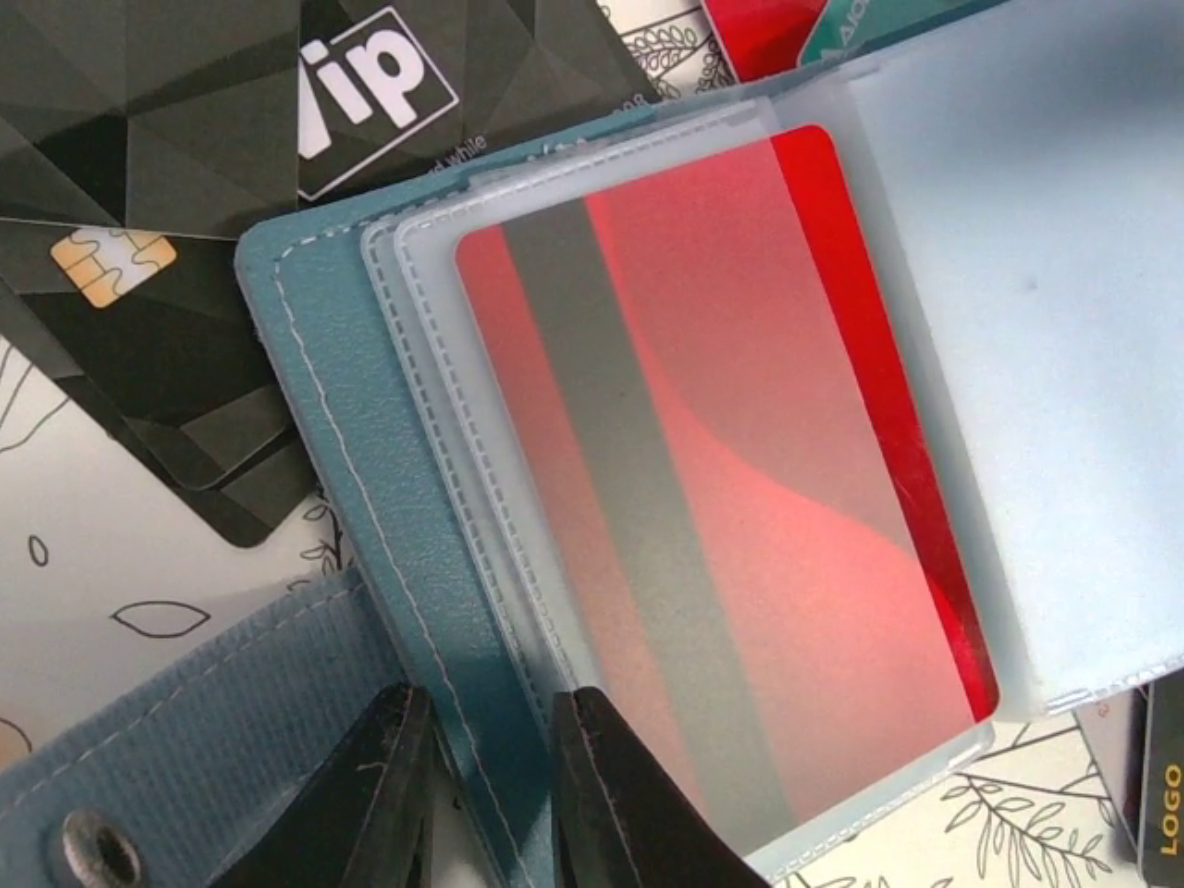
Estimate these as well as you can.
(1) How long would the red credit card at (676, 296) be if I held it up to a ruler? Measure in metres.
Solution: 0.084 m
